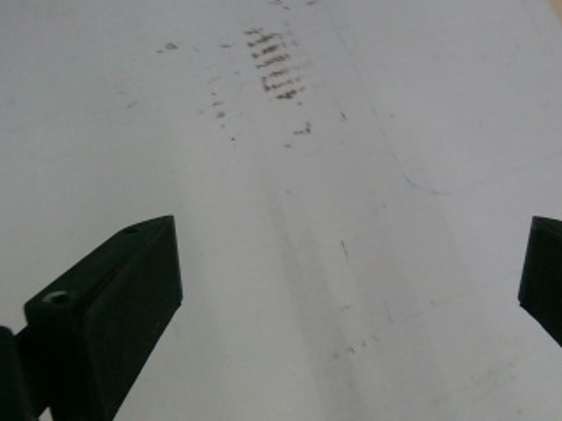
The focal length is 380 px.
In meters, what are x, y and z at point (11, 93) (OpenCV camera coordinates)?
(-0.202, -0.088, 0.304)

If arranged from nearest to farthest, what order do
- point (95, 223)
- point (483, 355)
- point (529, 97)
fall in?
point (483, 355) → point (95, 223) → point (529, 97)

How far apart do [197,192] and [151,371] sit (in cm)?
12.2

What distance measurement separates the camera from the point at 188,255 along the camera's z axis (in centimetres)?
27.0

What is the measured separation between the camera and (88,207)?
27.9 cm

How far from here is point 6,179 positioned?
0.936ft

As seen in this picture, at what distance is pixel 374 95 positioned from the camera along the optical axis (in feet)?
0.998

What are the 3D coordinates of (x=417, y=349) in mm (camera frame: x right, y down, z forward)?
(92, 95, 251)

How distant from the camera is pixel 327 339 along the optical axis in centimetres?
25.3

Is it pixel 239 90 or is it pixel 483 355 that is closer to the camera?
pixel 483 355

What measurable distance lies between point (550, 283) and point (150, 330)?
0.089m

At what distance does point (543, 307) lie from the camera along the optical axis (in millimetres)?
84

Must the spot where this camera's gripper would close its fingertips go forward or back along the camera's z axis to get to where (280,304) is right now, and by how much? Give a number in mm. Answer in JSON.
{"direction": "forward", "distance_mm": 149}

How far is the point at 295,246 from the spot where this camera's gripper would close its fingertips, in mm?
161

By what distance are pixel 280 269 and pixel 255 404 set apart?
0.285 feet

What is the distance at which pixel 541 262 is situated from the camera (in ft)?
0.273

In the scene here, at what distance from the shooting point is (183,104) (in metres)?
0.302

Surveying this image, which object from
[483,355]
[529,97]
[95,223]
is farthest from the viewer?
[529,97]

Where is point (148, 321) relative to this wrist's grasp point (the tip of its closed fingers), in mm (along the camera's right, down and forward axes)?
(-46, 17, -29)

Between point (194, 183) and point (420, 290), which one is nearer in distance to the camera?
point (420, 290)

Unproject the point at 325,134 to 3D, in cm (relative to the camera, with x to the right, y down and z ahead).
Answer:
(3.5, -5.9, 29.5)

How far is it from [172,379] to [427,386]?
0.165m

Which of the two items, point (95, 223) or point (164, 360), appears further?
point (95, 223)

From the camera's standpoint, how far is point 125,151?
29.1 centimetres

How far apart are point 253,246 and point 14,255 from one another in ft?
0.522

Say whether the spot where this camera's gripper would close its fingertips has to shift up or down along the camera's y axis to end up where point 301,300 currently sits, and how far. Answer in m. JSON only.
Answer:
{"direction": "down", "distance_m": 0.055}

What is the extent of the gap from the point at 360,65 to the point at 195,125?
0.143m
